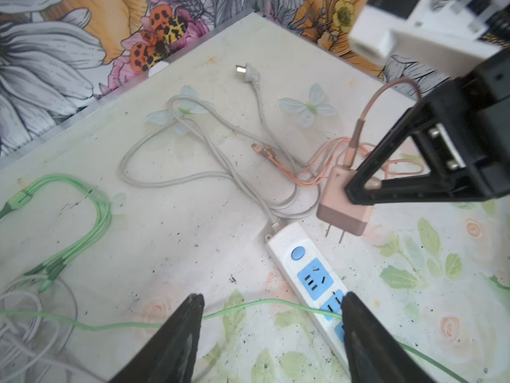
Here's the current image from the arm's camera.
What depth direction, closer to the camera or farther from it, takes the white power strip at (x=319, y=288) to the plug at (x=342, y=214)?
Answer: closer
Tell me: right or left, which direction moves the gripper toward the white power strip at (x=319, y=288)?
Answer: right
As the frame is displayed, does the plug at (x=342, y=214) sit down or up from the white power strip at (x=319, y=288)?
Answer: up
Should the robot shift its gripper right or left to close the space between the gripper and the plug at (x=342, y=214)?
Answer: right
